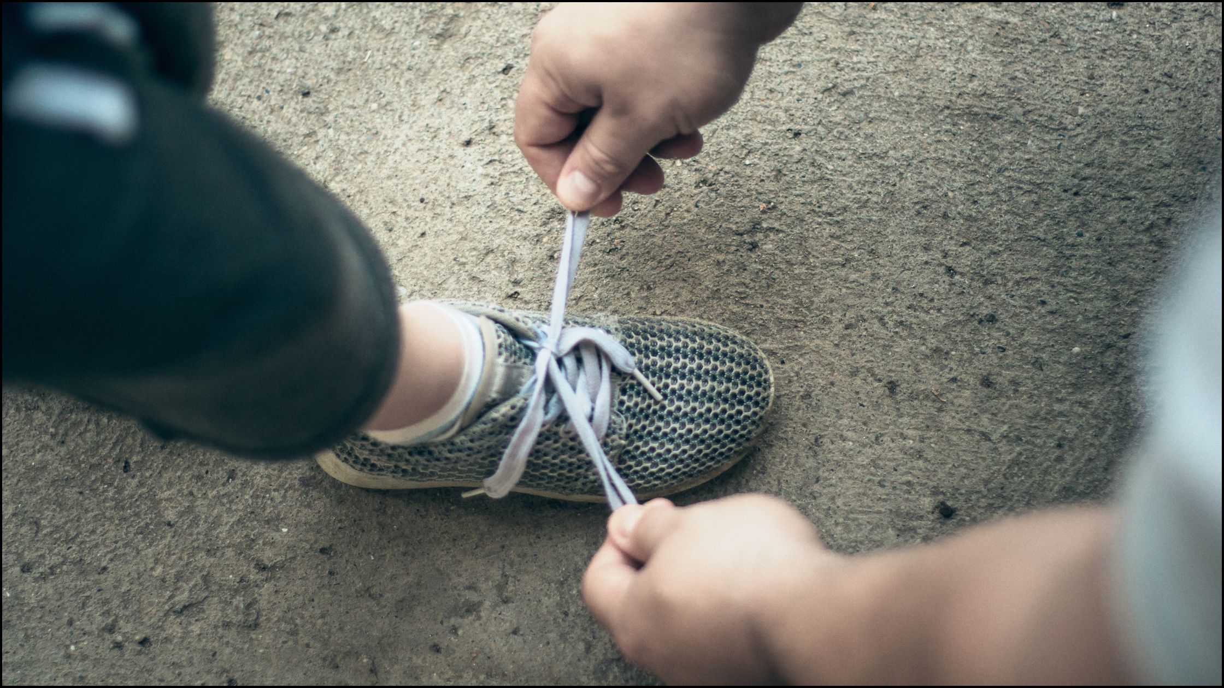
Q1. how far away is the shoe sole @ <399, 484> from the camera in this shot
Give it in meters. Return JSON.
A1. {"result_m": 0.436}

